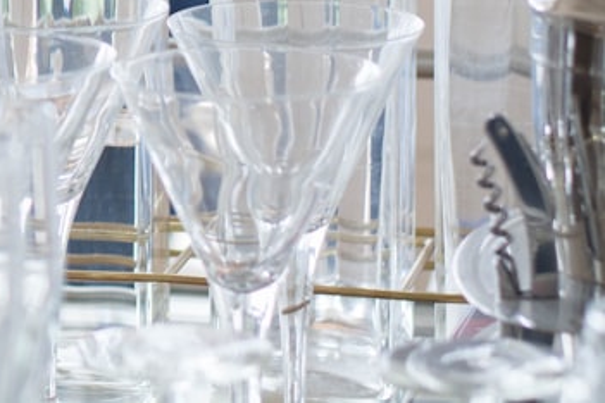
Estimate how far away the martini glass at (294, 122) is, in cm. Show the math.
Endpoints: (184, 12), (304, 402)
Physical size ~ 14.1 cm
Size in the image = sqrt((304 - 184)**2 + (402 - 12)**2) = 408 px
Focal length ~ 4180 px
Distance from the camera = focal length * physical size / size in the image = 4180 * 14.1 / 408 = 144.5 cm
